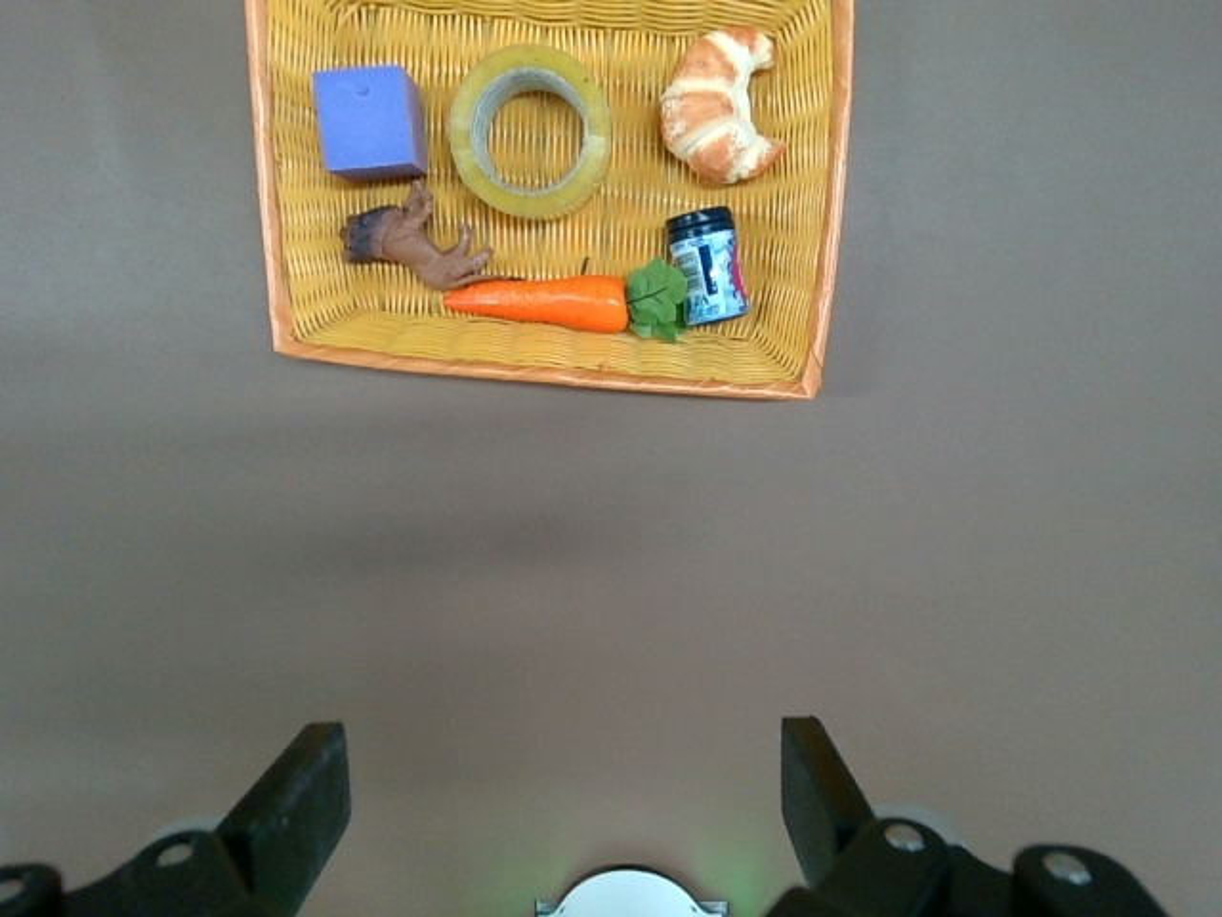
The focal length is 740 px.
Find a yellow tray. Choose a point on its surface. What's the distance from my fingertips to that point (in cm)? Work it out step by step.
Where the fingertips would meet: at (566, 730), depth: about 16.4 cm
Yellow tray: at (337, 314), depth: about 56.1 cm
Ahead = object depth - fingertip depth = 56.1 - 16.4 = 39.7 cm
Right of the fingertips: about -20.1 cm
Down from the fingertips: about -17.2 cm
Straight-line distance = sqrt(ahead^2 + right^2 + down^2) = sqrt(39.7^2 + (-20.1)^2 + (-17.2)^2) = 47.7 cm
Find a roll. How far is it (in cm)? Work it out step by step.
Pixel: (510, 71)
Edges: (449, 131), (610, 131)
Apparent size = 610 - 449 = 161 px
Actual size: about 11.1 cm
Distance = focal length * actual size / apparent size = 740 * 11.1 / 161 = 51.0 cm
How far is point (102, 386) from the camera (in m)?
0.603
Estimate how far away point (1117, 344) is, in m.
0.568
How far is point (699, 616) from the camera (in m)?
0.627
